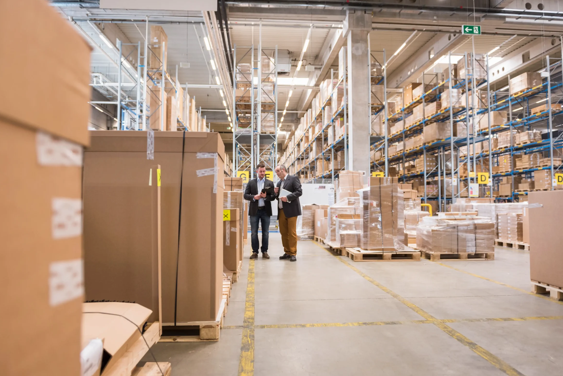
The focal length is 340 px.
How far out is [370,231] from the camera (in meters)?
6.49

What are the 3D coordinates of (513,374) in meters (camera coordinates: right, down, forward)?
(1.48, 1.18, 2.17)

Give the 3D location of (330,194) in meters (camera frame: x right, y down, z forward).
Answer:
(1.79, 0.24, 12.43)

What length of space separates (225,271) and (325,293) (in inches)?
55.6

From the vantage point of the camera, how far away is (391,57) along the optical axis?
1502cm

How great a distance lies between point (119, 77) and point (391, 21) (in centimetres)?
875

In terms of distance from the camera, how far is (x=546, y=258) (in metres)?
3.89

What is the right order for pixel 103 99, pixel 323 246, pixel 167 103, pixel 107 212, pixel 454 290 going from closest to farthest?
pixel 107 212, pixel 454 290, pixel 323 246, pixel 167 103, pixel 103 99

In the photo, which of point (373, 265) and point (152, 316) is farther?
point (373, 265)

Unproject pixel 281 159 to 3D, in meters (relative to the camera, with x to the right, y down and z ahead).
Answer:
(0.06, -2.70, 32.86)

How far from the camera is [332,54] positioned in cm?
1344

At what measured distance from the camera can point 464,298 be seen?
3.89 m

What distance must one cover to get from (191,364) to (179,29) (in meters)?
11.8

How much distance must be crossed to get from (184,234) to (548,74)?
13514 millimetres

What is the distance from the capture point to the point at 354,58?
1068 centimetres

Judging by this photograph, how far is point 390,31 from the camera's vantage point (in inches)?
509

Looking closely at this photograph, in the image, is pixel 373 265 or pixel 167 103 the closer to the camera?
pixel 373 265

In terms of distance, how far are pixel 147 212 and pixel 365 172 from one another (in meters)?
8.76

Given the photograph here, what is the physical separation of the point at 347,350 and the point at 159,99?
9.62m

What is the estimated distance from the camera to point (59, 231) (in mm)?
714

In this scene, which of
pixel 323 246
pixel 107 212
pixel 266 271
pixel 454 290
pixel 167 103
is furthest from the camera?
pixel 167 103

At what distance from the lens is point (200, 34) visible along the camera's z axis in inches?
476

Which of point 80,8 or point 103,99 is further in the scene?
point 103,99
